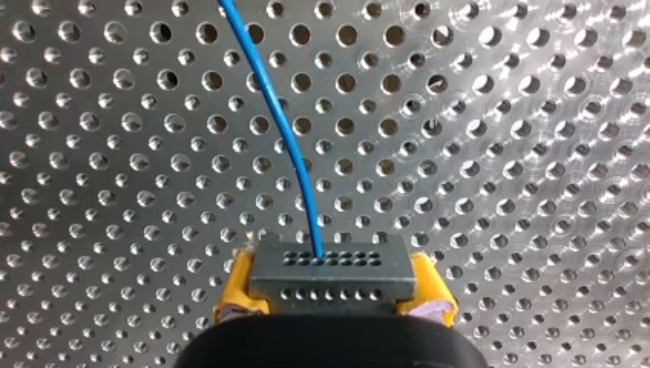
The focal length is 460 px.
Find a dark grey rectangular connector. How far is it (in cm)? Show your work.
Pixel: (354, 281)
Opposite edges: (250, 275), (413, 275)
Apparent size = 413 - 250 = 163 px
Actual size ~ 4.0 cm
Distance = focal length * actual size / apparent size = 460 * 4.0 / 163 = 11.3 cm
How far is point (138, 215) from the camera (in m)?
0.240
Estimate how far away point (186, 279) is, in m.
0.257
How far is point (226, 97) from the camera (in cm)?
21.1
